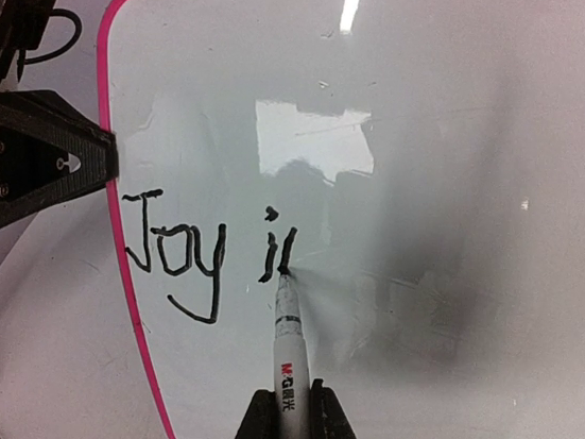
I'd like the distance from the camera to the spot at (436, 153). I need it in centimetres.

about 11.1 centimetres

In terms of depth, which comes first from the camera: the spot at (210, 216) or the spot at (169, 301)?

the spot at (210, 216)

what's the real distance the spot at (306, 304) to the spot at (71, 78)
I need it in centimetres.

about 62.1 centimetres

